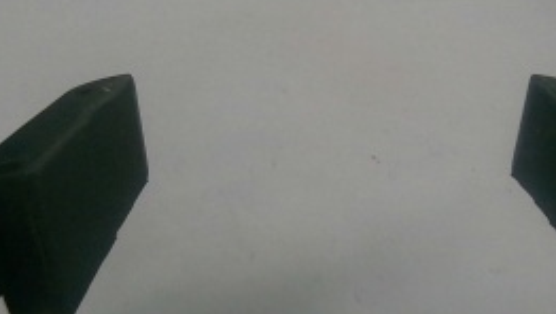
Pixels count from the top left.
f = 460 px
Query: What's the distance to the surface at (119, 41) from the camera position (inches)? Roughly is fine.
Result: 9
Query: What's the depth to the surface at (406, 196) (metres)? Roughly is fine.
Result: 0.18
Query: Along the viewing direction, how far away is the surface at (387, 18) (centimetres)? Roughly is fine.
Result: 26
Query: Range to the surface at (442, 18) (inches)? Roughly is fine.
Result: 11
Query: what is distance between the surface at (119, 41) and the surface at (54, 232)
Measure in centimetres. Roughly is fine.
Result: 18
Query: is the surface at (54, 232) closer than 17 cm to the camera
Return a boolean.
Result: true
